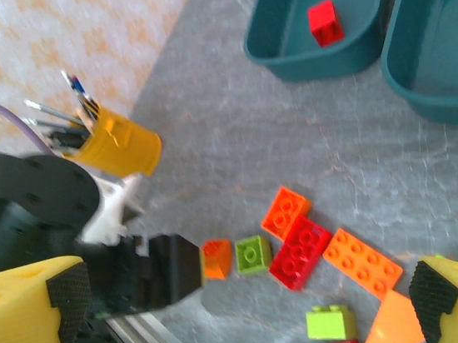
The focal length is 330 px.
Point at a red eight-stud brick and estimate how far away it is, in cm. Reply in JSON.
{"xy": [301, 252], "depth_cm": 31.5}
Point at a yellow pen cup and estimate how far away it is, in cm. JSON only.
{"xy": [120, 146], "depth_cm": 46.5}
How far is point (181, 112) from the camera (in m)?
0.537
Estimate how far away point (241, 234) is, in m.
0.377
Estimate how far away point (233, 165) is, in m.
0.427
